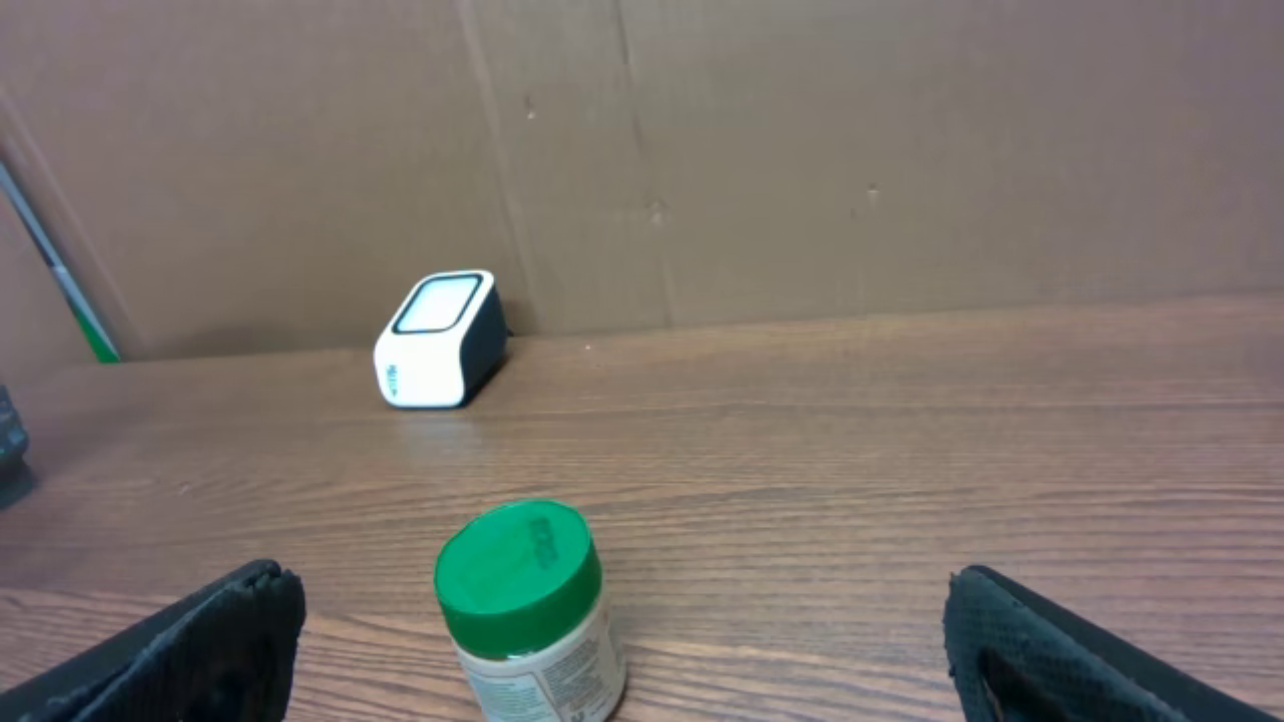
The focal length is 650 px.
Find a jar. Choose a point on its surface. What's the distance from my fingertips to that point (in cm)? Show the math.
Where the fingertips would meet: at (635, 597), depth ≈ 9.5 cm
Jar: at (518, 568), depth ≈ 25.7 cm
Ahead = object depth - fingertip depth = 25.7 - 9.5 = 16.2 cm
Right of the fingertips ≈ -4.6 cm
Down from the fingertips ≈ 4.8 cm
Total distance = √(ahead² + right² + down²) = √(16.2² + (-4.6)² + 4.8²) = 17.5 cm
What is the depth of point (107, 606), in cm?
41.4
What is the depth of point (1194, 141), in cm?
48.5
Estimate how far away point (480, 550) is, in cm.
27.1
